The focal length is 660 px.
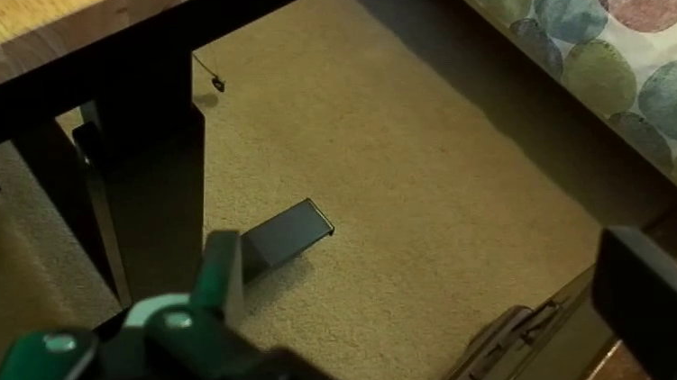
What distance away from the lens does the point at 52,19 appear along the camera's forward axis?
33.8 centimetres

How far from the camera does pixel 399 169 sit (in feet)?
4.30

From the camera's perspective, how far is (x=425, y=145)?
135.1 cm

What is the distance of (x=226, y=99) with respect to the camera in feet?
4.32

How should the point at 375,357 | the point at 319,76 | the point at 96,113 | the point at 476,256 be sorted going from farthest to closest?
the point at 319,76 > the point at 476,256 > the point at 375,357 > the point at 96,113

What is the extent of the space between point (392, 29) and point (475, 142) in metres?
0.33

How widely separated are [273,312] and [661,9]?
0.83 m

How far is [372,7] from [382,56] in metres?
0.14

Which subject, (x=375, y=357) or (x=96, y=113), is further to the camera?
(x=375, y=357)

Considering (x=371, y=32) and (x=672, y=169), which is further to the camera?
(x=371, y=32)

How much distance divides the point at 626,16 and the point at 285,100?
64.0cm

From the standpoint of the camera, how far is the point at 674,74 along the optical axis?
114.6cm

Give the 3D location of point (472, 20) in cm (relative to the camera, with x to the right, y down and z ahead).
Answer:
(30.9, -39.4, 154.0)

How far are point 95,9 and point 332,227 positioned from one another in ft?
2.61

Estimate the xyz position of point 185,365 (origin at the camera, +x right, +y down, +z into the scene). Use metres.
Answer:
(-0.024, 0.028, 0.103)

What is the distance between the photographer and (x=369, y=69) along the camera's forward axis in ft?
4.66

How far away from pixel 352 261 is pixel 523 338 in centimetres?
40.7

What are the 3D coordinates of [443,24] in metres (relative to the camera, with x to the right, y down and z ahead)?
(0.237, -0.379, 1.519)

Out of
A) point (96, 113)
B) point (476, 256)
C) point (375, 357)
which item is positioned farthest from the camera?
point (476, 256)

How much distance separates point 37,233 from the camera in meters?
1.11

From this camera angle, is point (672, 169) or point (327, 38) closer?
point (672, 169)

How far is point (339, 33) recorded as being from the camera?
4.760 ft

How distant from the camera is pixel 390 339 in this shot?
1131 millimetres
